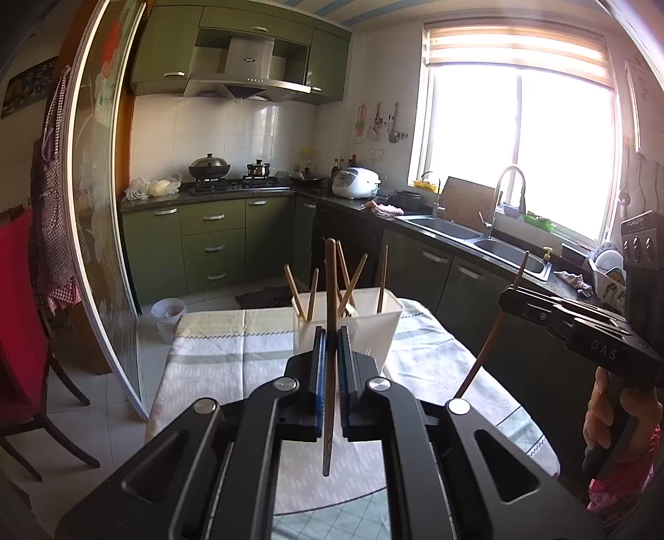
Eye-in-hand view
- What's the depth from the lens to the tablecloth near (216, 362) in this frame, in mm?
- around 405 millimeters
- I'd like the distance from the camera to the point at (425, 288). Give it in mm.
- around 1114 millimeters
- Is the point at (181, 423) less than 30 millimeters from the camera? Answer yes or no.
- no
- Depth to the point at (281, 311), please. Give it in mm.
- around 575 millimeters
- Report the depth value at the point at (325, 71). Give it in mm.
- around 1680 millimeters
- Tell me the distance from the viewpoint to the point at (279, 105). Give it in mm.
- around 1975 millimeters
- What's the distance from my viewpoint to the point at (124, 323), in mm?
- around 1007 millimeters
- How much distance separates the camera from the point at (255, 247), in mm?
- around 1861 millimeters
